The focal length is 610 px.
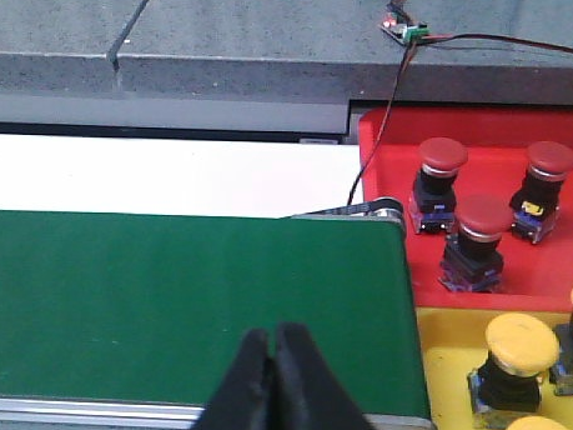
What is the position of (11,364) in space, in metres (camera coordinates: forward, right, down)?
(0.336, -0.151, 0.082)

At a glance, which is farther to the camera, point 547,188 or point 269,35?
point 269,35

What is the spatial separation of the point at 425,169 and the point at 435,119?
0.13 metres

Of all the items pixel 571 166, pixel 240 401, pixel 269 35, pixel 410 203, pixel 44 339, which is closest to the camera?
pixel 240 401

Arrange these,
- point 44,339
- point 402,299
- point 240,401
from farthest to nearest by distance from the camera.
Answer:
point 402,299
point 44,339
point 240,401

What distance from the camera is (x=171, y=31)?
0.60 m

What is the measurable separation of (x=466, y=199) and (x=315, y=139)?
0.23 metres

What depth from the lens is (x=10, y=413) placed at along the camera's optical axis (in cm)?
32.4

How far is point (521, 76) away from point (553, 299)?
22.1 cm

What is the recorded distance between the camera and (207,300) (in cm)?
37.2

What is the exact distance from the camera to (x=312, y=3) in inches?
25.72

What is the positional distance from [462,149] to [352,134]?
0.16 metres

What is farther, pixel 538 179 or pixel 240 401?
pixel 538 179

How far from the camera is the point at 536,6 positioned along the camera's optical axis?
642 millimetres

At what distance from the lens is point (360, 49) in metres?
0.57

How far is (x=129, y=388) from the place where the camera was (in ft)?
1.07

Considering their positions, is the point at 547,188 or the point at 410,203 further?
the point at 410,203

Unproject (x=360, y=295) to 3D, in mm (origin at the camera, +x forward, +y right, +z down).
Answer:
(375, 45, 49)

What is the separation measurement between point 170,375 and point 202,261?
8.5cm

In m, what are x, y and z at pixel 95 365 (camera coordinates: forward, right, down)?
(0.336, -0.105, 0.082)

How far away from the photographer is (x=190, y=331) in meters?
0.35

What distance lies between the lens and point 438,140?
1.595 feet

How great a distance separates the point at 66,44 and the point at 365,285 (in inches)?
14.94
